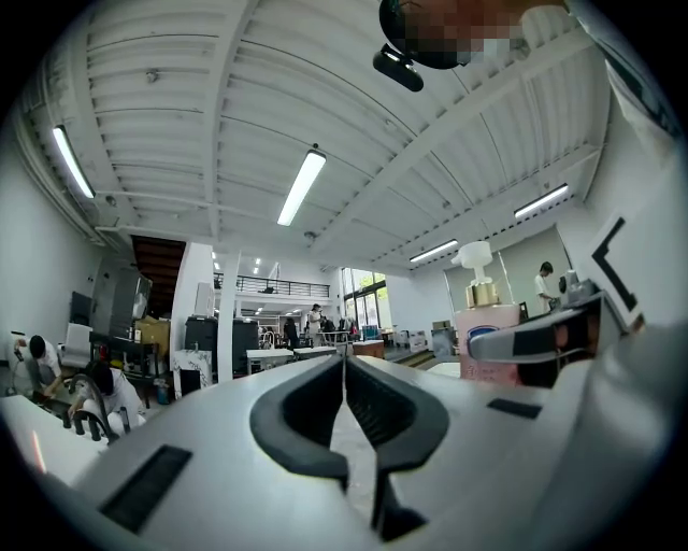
(1) Along the viewing direction, how far away is the point at (420, 202) (m)? Number only.
Solution: 2.36
(2) Along the viewing direction, how far away is the point at (296, 163) (m)? Number only.
Solution: 1.63
(3) Along the viewing direction, how far away is the point at (371, 214) (m)? Number only.
Solution: 2.63
(4) Along the viewing direction, how far away is the point at (450, 277) (m)? Number only.
Solution: 4.26
(5) Along the viewing direction, how far away is the point at (479, 265) (m)? Number only.
Solution: 0.15
